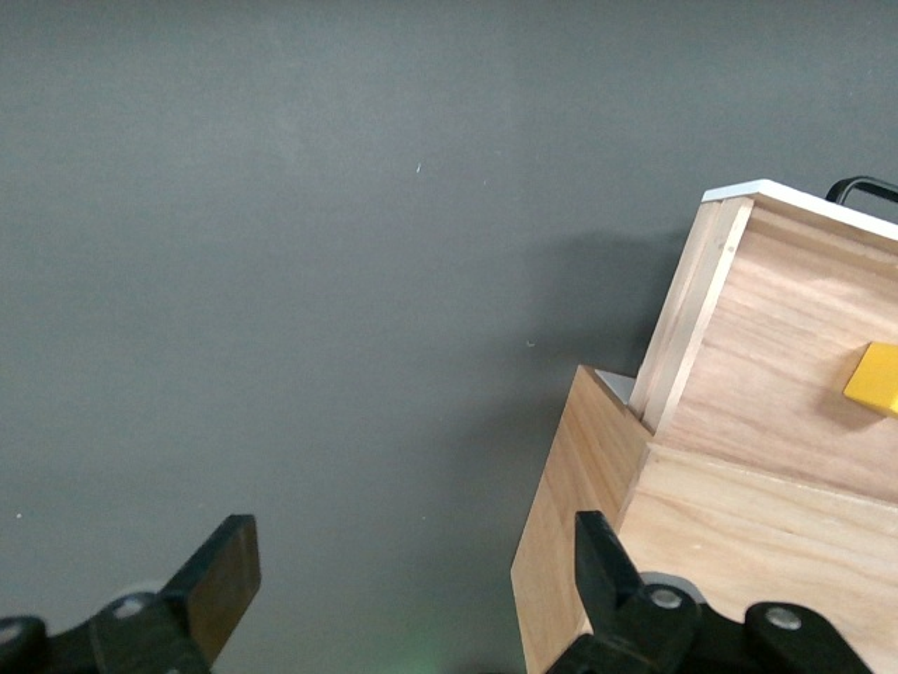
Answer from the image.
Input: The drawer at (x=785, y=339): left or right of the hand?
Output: right
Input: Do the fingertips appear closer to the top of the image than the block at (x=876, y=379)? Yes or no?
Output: No
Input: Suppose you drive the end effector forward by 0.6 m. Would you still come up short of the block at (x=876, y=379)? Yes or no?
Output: No
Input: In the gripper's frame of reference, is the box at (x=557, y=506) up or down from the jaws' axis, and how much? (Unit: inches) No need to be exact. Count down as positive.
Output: 5
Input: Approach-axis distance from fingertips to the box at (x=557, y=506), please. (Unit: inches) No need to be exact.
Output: 13
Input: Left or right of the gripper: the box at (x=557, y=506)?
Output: right
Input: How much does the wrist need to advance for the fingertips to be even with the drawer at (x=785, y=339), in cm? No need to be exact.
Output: 28
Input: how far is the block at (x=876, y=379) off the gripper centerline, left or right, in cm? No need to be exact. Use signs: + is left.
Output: -34
